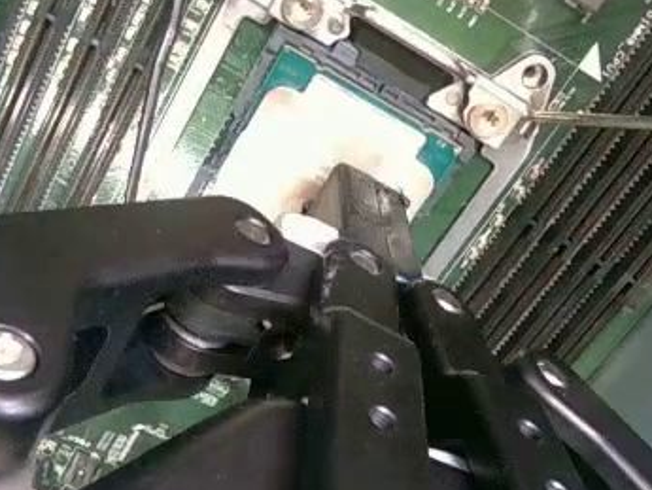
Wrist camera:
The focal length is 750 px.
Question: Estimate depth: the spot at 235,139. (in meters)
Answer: 0.166 meters.

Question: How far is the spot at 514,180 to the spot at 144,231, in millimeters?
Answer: 105 millimeters.

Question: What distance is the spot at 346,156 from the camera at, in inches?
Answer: 6.6 inches.

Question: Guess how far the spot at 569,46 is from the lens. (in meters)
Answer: 0.164 meters.

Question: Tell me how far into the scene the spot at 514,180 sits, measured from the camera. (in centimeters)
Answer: 17.7 centimeters.

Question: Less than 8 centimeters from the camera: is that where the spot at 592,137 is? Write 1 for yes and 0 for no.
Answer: 0

